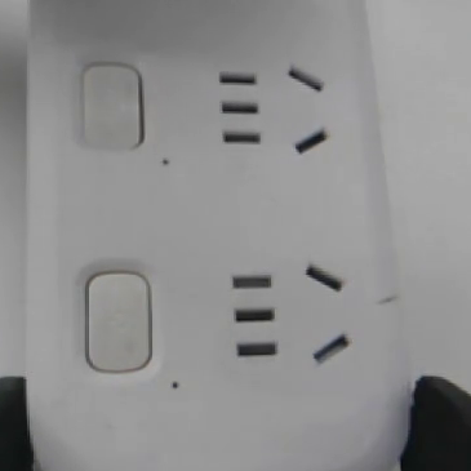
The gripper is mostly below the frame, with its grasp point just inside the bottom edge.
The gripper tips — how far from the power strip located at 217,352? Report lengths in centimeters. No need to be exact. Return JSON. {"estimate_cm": 2}
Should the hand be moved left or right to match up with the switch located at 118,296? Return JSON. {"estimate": "left"}
